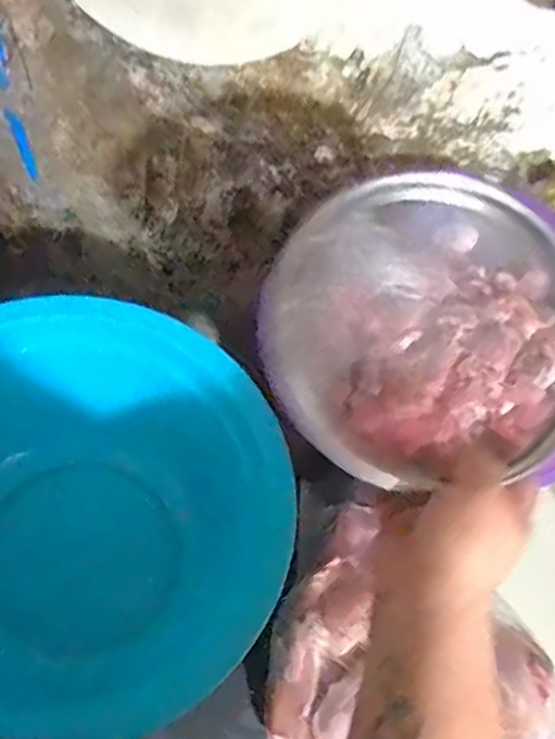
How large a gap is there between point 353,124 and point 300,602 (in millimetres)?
470

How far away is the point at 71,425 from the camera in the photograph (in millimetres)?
633

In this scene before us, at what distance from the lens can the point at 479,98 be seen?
691 millimetres

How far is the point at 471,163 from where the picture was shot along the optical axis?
0.750m

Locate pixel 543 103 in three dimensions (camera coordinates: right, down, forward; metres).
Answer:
(0.237, -0.233, 0.701)

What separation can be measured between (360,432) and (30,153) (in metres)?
0.456

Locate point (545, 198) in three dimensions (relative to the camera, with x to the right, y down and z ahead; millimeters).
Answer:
(255, -156, 726)

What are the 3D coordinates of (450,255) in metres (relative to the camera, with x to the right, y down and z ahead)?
(0.150, -0.094, 0.645)

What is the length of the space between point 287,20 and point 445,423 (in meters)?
0.335

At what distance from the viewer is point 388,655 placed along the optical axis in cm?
34.7

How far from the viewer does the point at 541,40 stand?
25.35 inches

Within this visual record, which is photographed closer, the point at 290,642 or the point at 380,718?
the point at 380,718

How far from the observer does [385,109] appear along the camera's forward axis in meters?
0.698

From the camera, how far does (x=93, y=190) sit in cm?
75.1

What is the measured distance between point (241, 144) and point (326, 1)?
194 mm

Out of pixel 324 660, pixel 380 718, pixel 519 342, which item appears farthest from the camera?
pixel 519 342

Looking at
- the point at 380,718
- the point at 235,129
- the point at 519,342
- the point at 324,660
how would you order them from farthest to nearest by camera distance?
the point at 235,129 → the point at 519,342 → the point at 324,660 → the point at 380,718

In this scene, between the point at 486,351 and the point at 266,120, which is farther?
the point at 266,120

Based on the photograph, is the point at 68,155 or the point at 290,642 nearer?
the point at 290,642

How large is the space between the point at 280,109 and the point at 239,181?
0.294 ft

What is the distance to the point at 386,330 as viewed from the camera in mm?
587

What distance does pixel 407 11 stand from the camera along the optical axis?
62.4 centimetres

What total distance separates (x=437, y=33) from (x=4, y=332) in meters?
0.451
